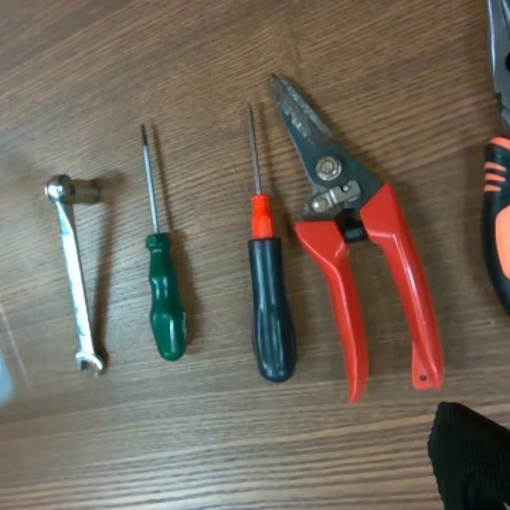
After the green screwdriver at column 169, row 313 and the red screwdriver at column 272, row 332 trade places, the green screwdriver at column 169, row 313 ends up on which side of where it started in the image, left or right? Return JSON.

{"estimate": "right"}

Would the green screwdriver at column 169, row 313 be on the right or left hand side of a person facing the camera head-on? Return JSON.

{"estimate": "right"}

